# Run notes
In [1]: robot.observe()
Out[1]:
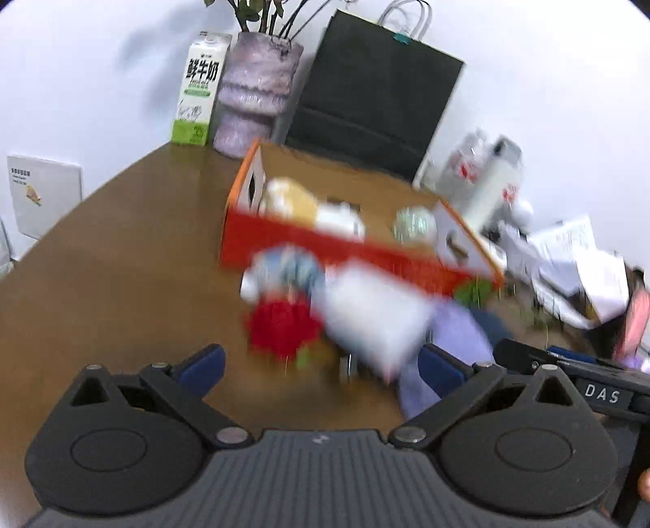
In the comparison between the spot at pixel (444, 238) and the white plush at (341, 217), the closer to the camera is the white plush at (341, 217).
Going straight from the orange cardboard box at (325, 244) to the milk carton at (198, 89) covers 42.1 cm.
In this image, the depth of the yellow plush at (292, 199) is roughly 31.8 cm.
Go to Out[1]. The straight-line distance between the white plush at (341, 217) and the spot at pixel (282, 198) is 7.2 cm.
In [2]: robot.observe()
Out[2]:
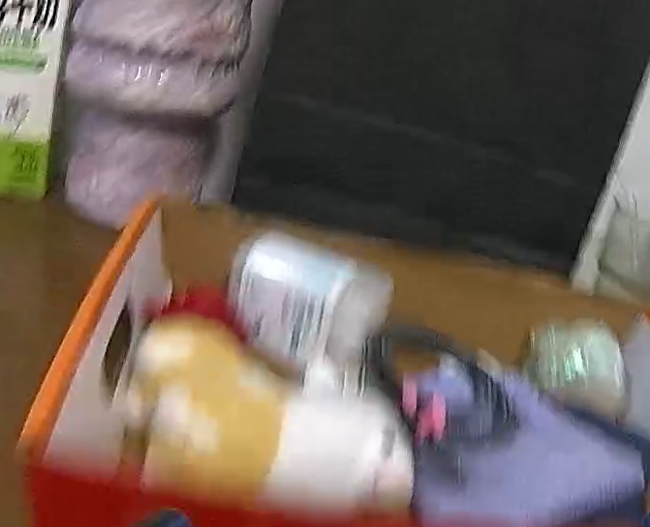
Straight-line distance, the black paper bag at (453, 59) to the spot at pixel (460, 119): 4.2 cm.
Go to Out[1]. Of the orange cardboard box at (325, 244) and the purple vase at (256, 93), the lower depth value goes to the orange cardboard box.
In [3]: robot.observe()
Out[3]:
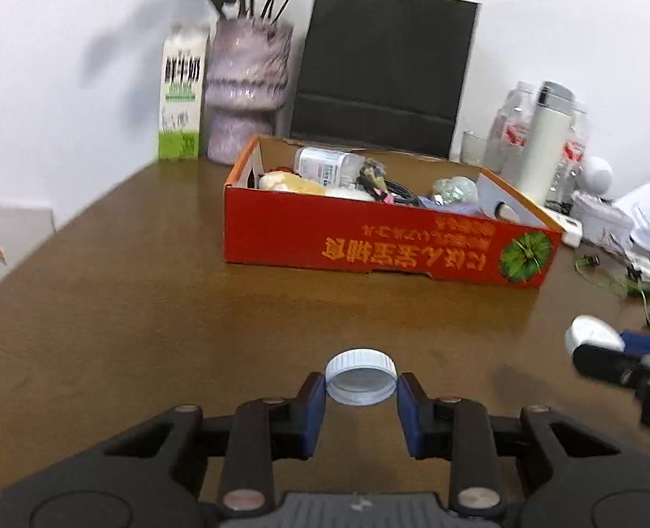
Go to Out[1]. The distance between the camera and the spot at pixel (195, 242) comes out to 30.1 cm.
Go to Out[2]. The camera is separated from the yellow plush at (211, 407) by 27.3 cm.
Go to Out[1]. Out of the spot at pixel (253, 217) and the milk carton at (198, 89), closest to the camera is the spot at pixel (253, 217).
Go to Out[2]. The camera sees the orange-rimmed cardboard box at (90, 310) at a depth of 28.4 cm.
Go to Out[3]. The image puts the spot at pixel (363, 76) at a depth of 55.4 cm.
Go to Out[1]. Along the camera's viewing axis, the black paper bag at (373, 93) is 45.6 cm out.
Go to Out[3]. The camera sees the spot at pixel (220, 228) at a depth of 41.0 cm.
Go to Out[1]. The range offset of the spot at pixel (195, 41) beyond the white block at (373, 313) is 18.3 cm.
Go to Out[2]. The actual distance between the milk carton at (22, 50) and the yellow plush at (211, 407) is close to 35.1 cm.
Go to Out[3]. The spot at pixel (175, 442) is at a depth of 7.8 cm.
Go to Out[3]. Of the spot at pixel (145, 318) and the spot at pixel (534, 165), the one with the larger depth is the spot at pixel (534, 165).
